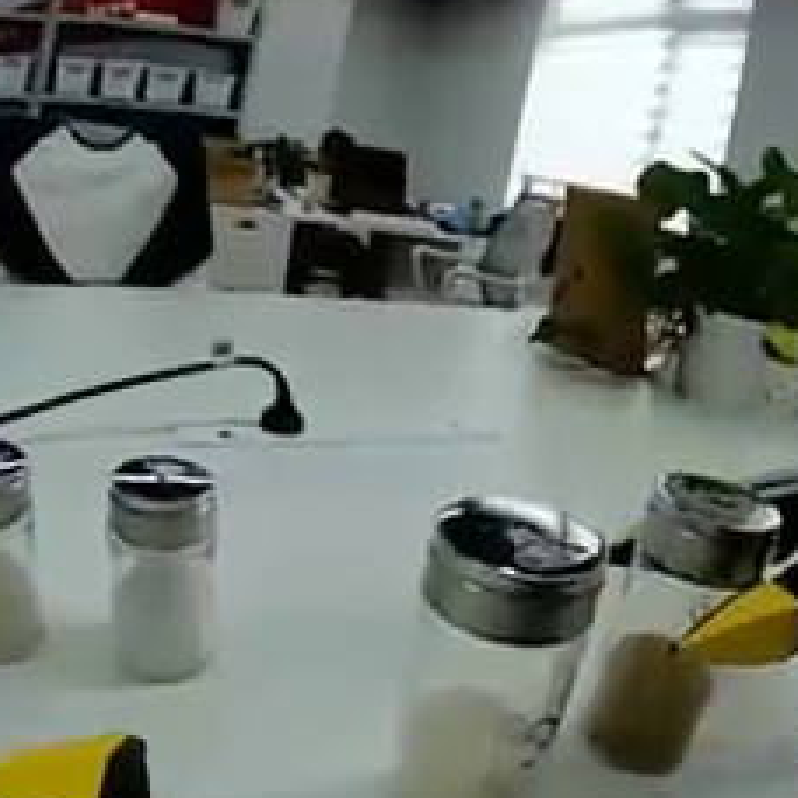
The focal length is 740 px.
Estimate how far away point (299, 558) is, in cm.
40.5
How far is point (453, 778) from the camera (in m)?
0.22
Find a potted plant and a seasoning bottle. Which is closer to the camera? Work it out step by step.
Potted plant: pixel (757, 253), depth ≈ 89.6 cm
Seasoning bottle: pixel (516, 568), depth ≈ 19.8 cm
Comparison: 19.8 < 89.6
Answer: seasoning bottle
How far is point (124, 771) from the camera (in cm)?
8.9
